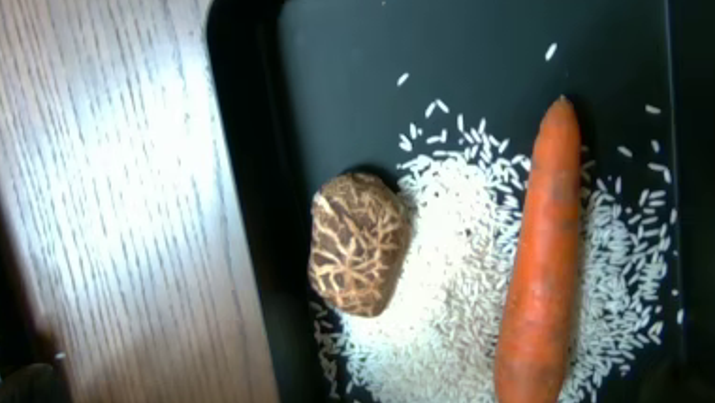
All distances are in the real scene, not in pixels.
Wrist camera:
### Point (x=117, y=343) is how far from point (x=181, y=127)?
Approximately 12.2 cm.

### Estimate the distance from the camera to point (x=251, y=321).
The camera is 30.3 cm from point (x=251, y=321).

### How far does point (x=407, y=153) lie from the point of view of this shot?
About 26.5 cm.

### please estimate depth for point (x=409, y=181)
Close to 26.8 cm.

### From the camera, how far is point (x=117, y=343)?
Depth: 31.8 cm.

